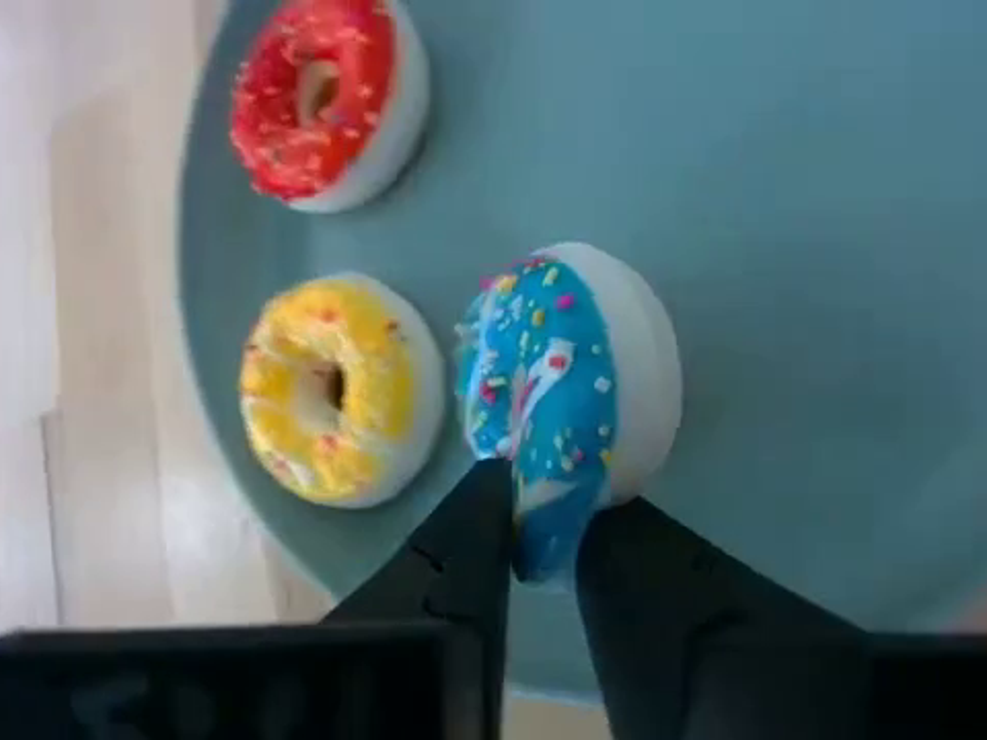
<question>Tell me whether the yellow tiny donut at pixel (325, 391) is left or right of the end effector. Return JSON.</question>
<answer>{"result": "left"}</answer>
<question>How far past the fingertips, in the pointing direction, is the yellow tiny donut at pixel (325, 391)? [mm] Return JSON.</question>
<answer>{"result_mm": 34}</answer>
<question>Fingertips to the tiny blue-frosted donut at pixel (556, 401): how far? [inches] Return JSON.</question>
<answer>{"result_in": 1.1}</answer>
